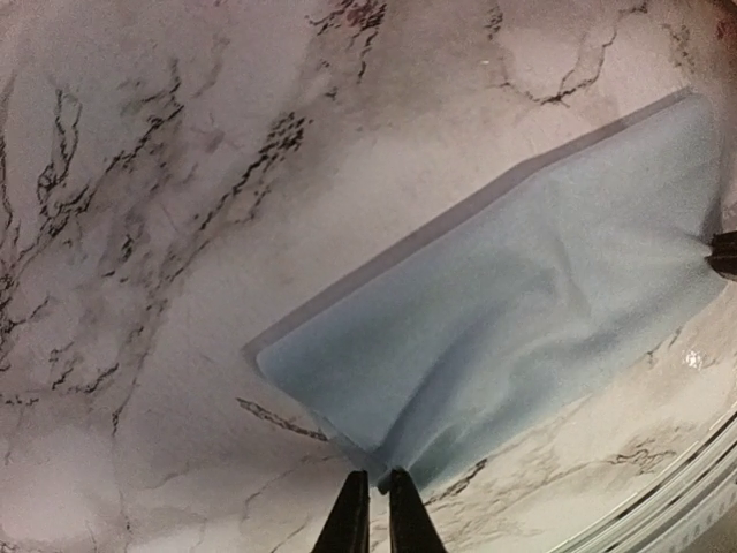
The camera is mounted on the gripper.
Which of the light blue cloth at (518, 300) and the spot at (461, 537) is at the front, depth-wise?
That would be the light blue cloth at (518, 300).
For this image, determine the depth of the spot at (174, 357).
Around 8.5 cm.
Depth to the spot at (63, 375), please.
The depth is 8.3 cm.
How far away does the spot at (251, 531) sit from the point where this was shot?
Estimated at 10.5 cm.
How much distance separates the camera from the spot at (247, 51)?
6.7 cm or so.
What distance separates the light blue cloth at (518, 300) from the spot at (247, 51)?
approx 8.1 cm
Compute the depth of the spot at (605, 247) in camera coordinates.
Looks like 8.5 cm.
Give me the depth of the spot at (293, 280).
Close to 8.2 cm.
